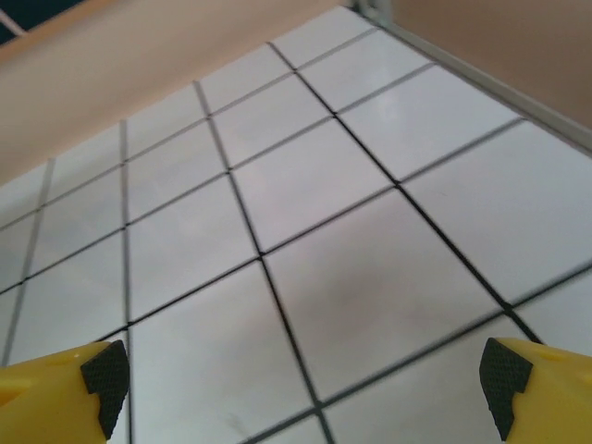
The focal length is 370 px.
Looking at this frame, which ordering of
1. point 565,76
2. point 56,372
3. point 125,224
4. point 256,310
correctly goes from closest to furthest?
point 56,372 < point 256,310 < point 565,76 < point 125,224

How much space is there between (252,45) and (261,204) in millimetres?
290

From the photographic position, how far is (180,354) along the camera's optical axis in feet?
0.701

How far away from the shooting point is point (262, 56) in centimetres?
41.8

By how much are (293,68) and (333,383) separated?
313 millimetres

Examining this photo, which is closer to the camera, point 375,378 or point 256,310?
point 375,378

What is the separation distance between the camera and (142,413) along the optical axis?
0.652 ft

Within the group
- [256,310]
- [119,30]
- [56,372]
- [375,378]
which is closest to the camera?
[56,372]

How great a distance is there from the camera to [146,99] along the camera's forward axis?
45.7 centimetres

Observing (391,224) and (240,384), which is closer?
(240,384)

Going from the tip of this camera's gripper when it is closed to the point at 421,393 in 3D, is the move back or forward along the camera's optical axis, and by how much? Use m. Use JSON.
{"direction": "forward", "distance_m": 0.067}

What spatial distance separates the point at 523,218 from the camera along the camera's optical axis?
0.194 metres

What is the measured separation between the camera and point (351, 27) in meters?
0.391

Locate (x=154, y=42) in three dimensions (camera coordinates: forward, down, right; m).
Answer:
(0.432, -0.219, -0.168)

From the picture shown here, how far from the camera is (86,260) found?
298mm

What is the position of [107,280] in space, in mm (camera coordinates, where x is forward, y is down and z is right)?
(275, 41, -142)

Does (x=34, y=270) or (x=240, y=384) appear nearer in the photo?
(x=240, y=384)

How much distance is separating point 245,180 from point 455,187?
155 mm

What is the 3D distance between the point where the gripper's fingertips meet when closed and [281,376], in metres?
0.103

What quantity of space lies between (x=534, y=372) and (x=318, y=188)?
0.647 ft

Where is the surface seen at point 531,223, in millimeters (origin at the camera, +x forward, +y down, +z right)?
(191, -1, 124)

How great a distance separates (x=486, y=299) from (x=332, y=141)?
16.2 centimetres

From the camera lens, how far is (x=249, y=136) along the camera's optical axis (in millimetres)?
328

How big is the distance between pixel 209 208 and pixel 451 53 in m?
0.260

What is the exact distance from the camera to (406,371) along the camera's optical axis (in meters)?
0.168

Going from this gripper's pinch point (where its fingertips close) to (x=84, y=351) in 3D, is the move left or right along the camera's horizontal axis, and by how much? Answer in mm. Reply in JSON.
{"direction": "left", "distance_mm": 50}

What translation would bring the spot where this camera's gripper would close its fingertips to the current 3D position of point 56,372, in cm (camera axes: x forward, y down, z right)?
(-2.0, -0.5, -5.0)
